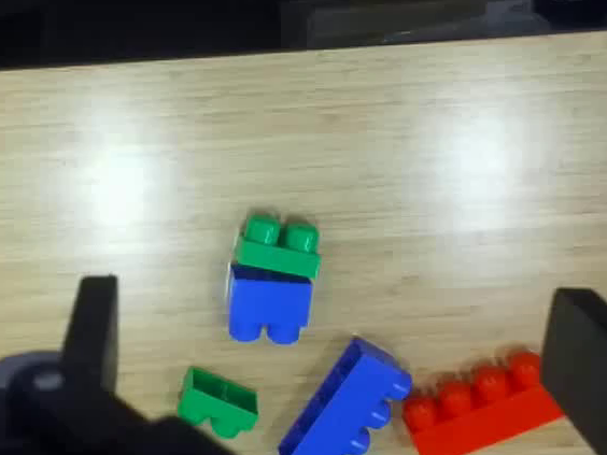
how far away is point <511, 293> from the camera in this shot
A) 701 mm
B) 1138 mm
A
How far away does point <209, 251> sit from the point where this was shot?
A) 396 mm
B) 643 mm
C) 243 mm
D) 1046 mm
B
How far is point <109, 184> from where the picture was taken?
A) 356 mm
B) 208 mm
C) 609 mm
C
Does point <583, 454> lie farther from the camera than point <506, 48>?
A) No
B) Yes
B
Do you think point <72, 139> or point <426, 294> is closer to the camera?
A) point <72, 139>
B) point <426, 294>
A
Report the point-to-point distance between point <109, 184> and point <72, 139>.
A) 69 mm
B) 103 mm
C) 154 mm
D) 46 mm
D
